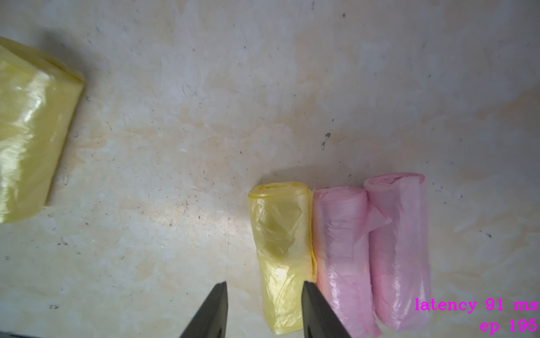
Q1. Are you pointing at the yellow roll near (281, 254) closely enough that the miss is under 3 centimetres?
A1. Yep.

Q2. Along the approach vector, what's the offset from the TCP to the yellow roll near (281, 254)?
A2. 2.7 centimetres.

